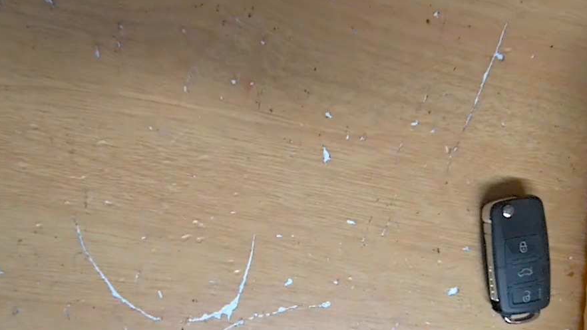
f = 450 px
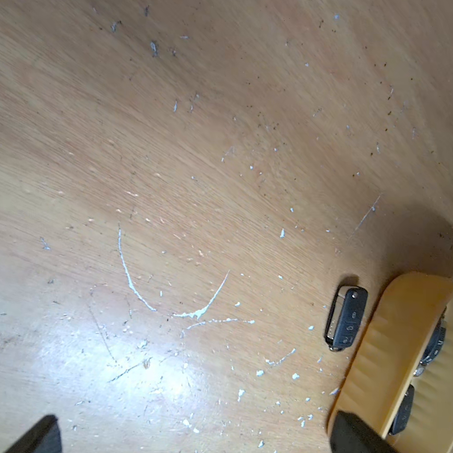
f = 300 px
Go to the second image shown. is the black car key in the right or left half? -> right
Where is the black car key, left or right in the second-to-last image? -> right
